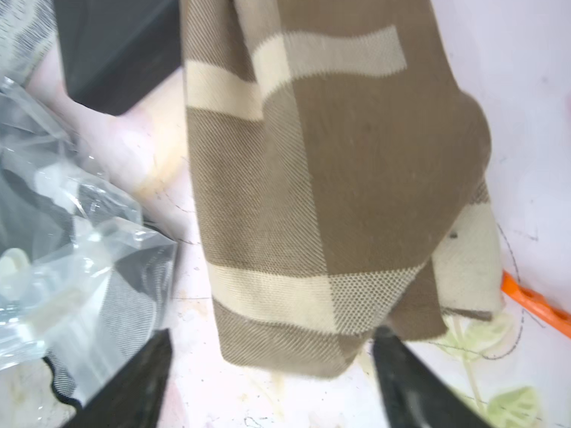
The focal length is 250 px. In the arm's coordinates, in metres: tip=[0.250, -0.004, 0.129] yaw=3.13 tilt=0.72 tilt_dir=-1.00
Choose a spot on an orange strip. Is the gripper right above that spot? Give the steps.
Orange strip: at (556, 321)
Going straight down, the gripper lands at: (309, 307)
Offset right in the image ≈ 0.120 m
Offset up in the image ≈ -0.005 m
Image right, in the arm's axes = (cos(yaw), sin(yaw)) = (cos(3.13), sin(3.13)) = (-1.000, 0.012)
Image up, in the arm's axes = (-sin(yaw), cos(yaw)) = (-0.012, -1.000)
Move = offset right × image right + offset up × image up = 0.120 × (-1.000, 0.012) + (-0.005) × (-0.012, -1.000) = (-0.120, 0.006) m
New position = tip + move = (0.250, -0.004) + (-0.120, 0.006) = (0.130, 0.002) m
Length of the move = √((-0.120)² + 0.006²) = 0.120 m
Lined up (within 0.02 m)? 0.120 ≥ 0.02, so no
